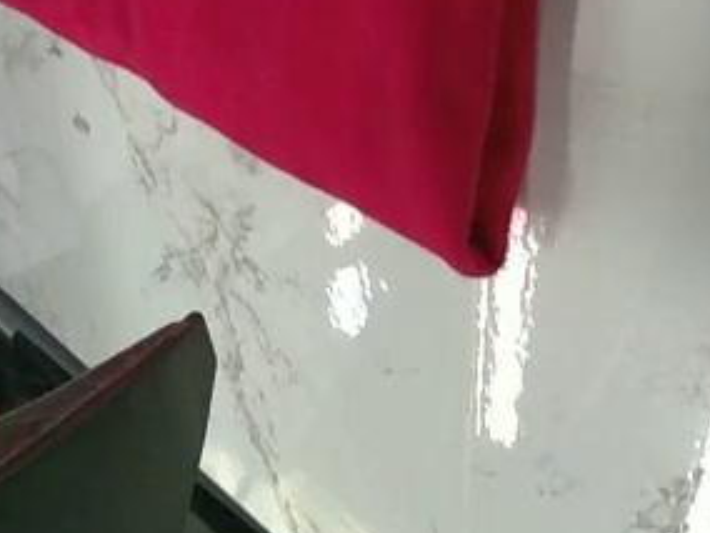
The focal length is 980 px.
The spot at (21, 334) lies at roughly 49 centimetres from the camera.
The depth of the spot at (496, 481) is 24 centimetres.
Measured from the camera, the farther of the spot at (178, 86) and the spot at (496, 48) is the spot at (178, 86).
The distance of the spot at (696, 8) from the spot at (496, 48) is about 3 centimetres.
